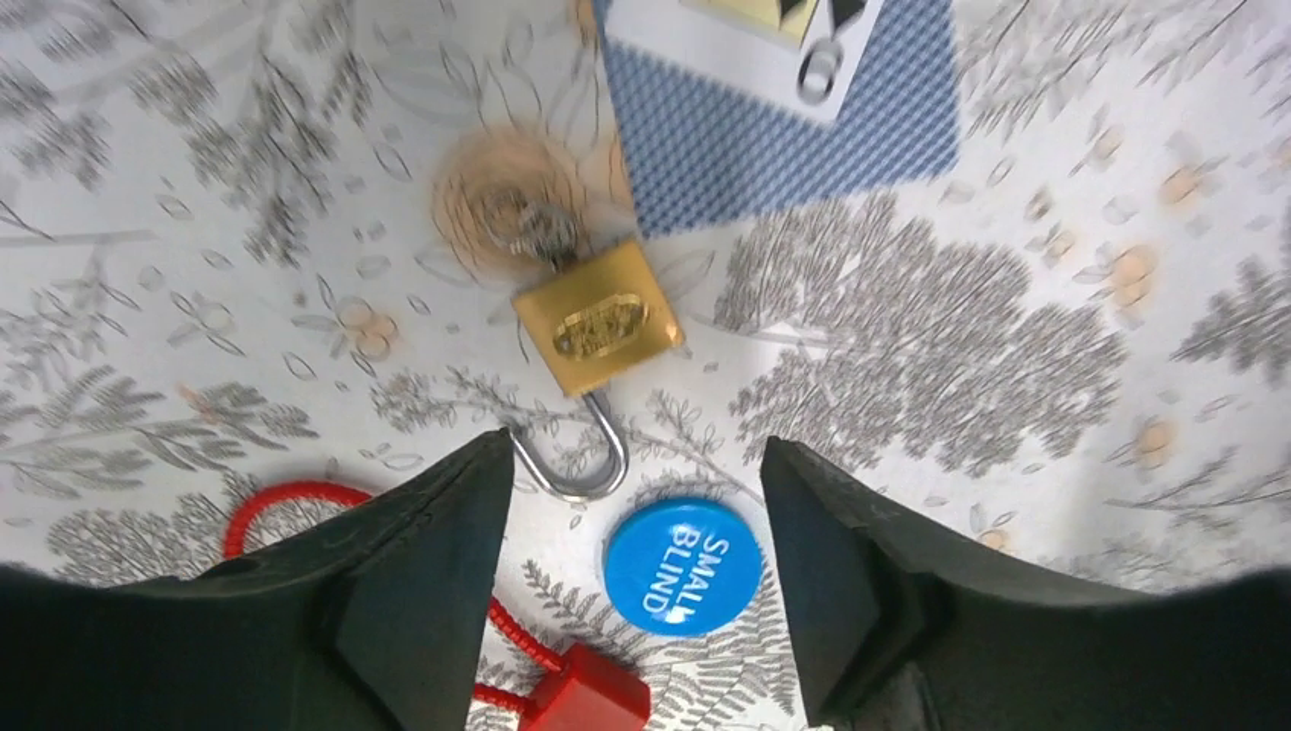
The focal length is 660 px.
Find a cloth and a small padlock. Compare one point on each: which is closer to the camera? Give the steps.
Cloth: at (1002, 326), depth ≈ 19.2 cm
Small padlock: at (599, 319), depth ≈ 17.2 cm
Compare the depths: 17.2 < 19.2
Answer: small padlock
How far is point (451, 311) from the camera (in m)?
0.179
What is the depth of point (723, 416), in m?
0.195
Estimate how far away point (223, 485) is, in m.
0.190
